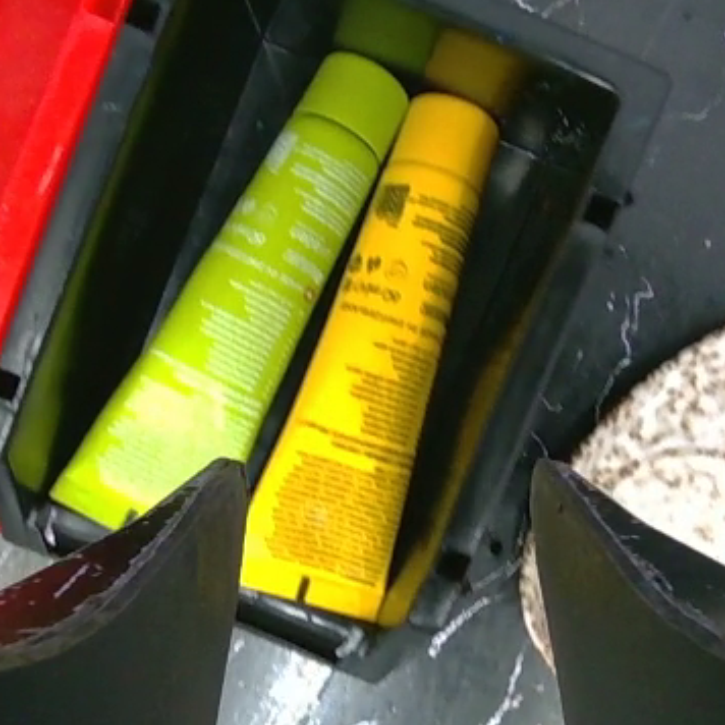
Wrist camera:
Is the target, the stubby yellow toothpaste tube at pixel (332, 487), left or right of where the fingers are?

left

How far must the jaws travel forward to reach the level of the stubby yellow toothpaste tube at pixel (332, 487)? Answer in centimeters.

3.9

